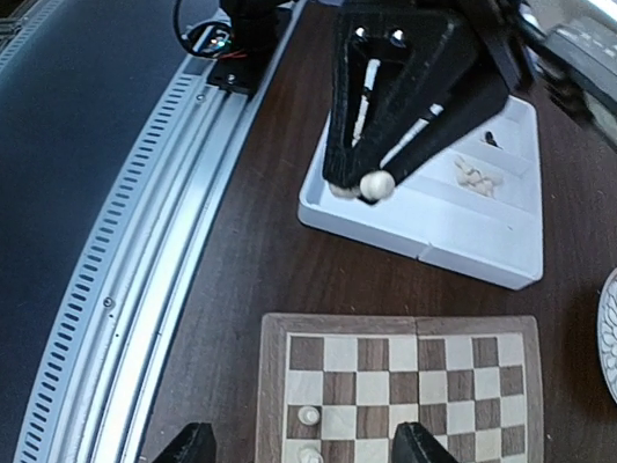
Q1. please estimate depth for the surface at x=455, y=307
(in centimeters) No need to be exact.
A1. Roughly 39 cm from the viewpoint.

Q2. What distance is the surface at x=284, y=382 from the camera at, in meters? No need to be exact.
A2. The depth is 0.32 m.

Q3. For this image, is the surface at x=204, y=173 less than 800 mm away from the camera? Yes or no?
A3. yes

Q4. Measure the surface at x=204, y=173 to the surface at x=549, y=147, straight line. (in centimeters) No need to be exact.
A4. Just about 49 cm.

